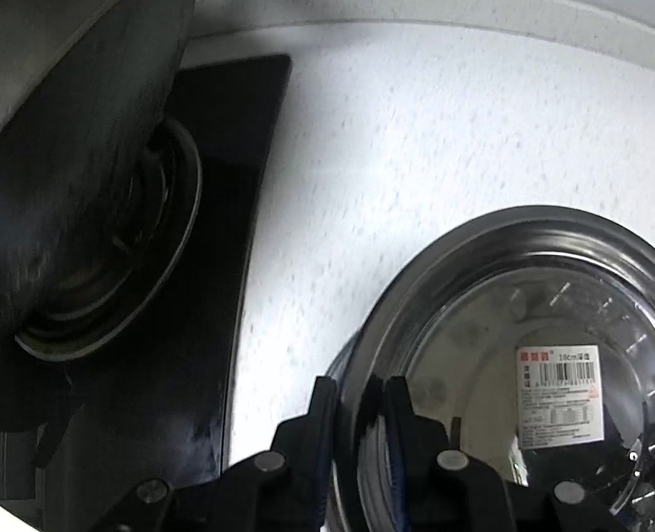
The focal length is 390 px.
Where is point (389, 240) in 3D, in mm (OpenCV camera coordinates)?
(30, -12, 184)

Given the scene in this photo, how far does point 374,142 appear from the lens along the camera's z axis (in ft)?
0.69

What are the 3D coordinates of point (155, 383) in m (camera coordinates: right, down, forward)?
(-0.082, 0.054, 0.162)

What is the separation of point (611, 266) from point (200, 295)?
17.9 centimetres

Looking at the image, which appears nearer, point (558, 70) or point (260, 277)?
point (260, 277)

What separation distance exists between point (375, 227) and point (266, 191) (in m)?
0.06

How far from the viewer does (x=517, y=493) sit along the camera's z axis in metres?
0.06

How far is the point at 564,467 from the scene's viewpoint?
0.10 metres

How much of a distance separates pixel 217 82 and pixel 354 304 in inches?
7.40

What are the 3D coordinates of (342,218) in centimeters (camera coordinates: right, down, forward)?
(0.7, -2.4, 19.1)

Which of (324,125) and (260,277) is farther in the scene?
(324,125)

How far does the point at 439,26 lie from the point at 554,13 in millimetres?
96

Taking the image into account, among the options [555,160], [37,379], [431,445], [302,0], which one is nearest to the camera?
[431,445]

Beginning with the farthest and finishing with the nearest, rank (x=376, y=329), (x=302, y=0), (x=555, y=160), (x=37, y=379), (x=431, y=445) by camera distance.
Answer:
(x=302, y=0) → (x=555, y=160) → (x=37, y=379) → (x=376, y=329) → (x=431, y=445)

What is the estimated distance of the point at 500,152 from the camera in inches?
8.02

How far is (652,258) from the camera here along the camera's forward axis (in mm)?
112

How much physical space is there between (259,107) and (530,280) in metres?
0.19

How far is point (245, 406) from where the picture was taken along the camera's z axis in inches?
6.31

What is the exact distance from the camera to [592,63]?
0.765 feet

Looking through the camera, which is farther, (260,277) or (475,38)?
(475,38)

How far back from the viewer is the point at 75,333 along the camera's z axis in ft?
0.55

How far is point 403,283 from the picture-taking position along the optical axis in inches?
4.54

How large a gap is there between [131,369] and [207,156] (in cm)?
12.7
